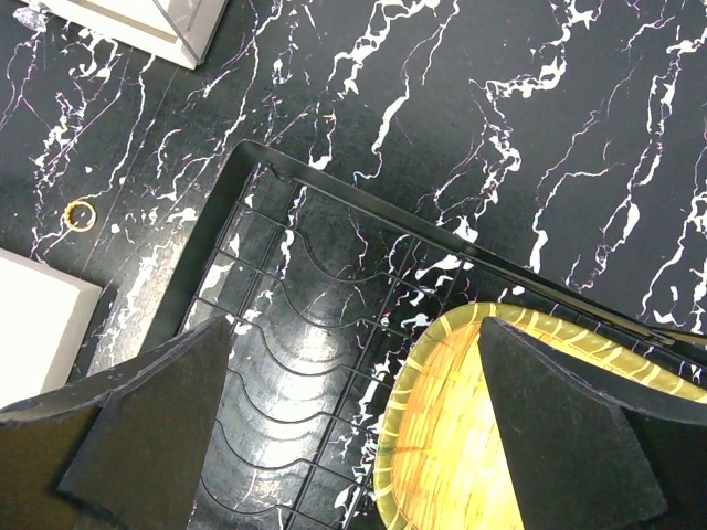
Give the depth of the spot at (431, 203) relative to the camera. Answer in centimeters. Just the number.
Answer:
32.4
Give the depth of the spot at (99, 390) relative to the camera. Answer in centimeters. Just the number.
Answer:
8.4
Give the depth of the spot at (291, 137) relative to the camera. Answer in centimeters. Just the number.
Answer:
32.4
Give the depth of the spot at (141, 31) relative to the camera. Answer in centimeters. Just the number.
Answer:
28.8
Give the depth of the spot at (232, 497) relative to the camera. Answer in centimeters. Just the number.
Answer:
32.0
